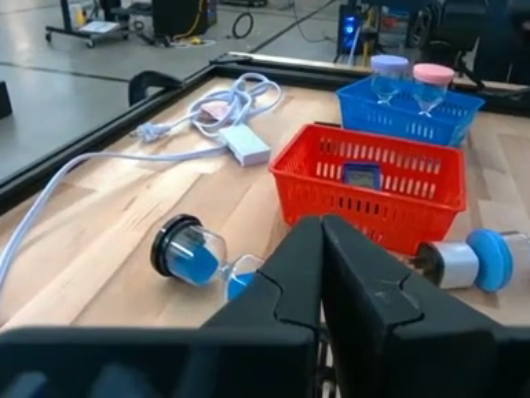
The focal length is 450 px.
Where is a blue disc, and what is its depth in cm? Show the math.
Position in the image: (488, 244)
Opposite edges: (484, 229), (498, 290)
Span in the image = sqrt((498 - 484)^2 + (290 - 229)^2) = 63 px
True span: about 4.2 cm
Distance from the camera = focal length * true span / span in the image = 450 * 4.2 / 63 = 30.0 cm
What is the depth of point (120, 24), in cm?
438.7
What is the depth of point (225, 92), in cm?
62.1
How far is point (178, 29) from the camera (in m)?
4.423
